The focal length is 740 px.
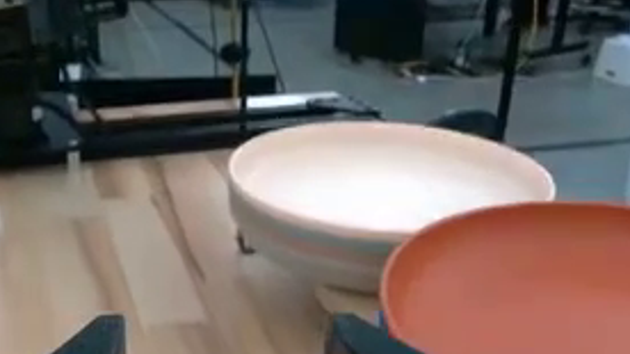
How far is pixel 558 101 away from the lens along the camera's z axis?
412.1 cm

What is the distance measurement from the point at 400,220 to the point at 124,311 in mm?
185

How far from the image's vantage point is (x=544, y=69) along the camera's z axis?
15.650 ft

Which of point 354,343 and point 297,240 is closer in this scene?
point 354,343

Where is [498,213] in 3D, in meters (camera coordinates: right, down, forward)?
(0.083, 0.018, 0.368)

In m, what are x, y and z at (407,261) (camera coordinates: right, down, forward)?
(0.038, 0.036, 0.328)

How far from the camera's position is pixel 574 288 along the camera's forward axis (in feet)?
1.175

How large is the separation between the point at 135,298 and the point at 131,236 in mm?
93

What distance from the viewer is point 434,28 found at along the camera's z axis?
15.728ft

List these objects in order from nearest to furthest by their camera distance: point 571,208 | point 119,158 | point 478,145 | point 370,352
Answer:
point 370,352
point 571,208
point 478,145
point 119,158

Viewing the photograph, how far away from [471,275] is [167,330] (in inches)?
7.30

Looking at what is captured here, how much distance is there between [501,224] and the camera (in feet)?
1.205

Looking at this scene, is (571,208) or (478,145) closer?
(571,208)

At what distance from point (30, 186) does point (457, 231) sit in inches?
16.76

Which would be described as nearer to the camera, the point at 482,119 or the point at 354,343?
the point at 354,343

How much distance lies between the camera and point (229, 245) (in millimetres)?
549

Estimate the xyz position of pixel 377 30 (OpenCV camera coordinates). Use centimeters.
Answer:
(33.9, -84.8, 452.8)

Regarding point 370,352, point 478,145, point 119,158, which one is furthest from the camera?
point 119,158

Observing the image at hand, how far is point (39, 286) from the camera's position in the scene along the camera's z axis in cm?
46.9

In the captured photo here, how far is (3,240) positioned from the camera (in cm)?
53.0

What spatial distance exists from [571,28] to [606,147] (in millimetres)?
1663

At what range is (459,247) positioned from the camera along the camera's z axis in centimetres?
35.3

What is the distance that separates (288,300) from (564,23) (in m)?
4.520
